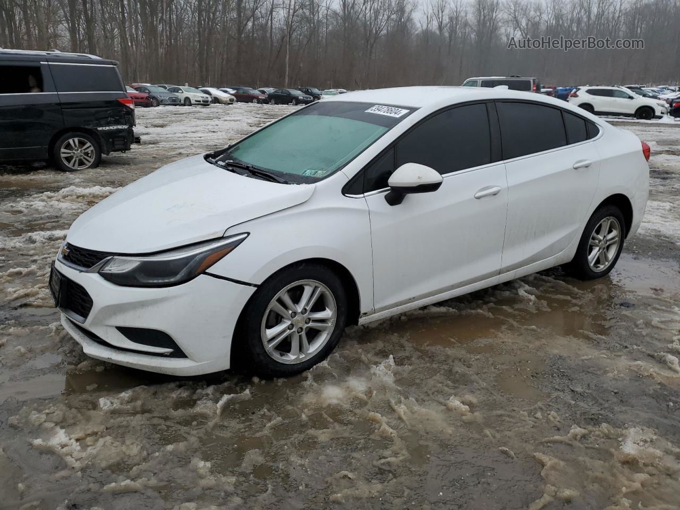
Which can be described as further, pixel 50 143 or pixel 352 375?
pixel 50 143

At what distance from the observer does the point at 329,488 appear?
2.47 m

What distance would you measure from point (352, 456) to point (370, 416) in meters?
0.31

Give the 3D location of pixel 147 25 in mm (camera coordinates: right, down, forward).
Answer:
(-19826, -23655, 58844)

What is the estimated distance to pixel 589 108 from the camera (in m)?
29.3

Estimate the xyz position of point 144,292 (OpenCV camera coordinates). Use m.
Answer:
(-0.97, 0.19, 2.85)

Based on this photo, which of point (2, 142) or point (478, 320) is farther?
point (2, 142)

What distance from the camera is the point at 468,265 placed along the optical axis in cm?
388

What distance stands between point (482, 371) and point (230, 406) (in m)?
1.52

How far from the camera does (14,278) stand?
4.84 metres

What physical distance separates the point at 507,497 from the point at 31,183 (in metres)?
8.86

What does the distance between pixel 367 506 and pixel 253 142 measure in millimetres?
2813

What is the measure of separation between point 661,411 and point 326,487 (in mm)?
1915

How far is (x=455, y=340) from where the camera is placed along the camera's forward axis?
12.7ft

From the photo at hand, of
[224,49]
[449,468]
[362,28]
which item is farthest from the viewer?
[362,28]

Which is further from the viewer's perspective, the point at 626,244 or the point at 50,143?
the point at 50,143

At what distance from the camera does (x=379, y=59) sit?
7856 centimetres

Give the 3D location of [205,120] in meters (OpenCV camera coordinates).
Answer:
(-5.06, -5.04, 21.48)

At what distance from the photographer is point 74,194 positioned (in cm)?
813

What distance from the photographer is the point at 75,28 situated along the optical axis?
50094 mm

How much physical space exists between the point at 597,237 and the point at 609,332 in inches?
40.1

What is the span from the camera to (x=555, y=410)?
308cm

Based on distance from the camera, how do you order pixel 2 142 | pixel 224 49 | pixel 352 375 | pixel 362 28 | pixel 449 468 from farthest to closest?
pixel 362 28 > pixel 224 49 > pixel 2 142 > pixel 352 375 > pixel 449 468
